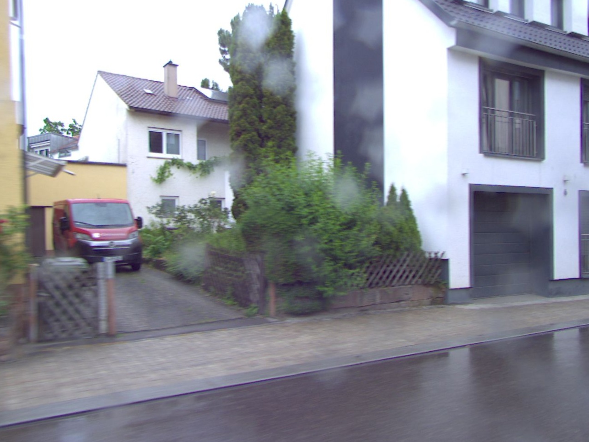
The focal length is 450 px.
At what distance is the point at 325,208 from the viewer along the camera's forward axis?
26.6 feet

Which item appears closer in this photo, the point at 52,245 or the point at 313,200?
the point at 313,200

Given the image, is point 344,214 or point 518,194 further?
point 518,194

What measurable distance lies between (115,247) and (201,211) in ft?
12.0

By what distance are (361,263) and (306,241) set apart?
52.2 inches

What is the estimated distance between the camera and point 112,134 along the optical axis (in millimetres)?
20916

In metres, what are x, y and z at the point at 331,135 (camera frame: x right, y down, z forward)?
(1.04, -2.42, 13.61)

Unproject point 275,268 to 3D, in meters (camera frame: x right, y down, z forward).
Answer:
(-0.35, 0.79, 7.81)

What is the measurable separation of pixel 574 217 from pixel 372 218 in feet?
23.2

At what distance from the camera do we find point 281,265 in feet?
25.6

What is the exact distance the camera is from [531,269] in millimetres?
12483

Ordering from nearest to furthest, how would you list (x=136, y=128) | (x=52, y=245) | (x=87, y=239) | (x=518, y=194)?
(x=87, y=239), (x=518, y=194), (x=52, y=245), (x=136, y=128)

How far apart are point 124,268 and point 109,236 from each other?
1.03 meters

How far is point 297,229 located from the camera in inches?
309

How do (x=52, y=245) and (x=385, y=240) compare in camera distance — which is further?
(x=52, y=245)

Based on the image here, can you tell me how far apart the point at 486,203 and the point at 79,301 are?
9569 mm

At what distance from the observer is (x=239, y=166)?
1441 centimetres

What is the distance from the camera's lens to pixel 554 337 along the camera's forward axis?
12.3m

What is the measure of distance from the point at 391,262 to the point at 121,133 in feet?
48.9

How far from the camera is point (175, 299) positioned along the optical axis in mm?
8666

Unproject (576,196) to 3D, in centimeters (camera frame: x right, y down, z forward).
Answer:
(731, -60, 1286)

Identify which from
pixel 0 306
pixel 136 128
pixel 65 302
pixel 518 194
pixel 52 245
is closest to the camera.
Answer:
pixel 0 306

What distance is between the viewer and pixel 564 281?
1268cm
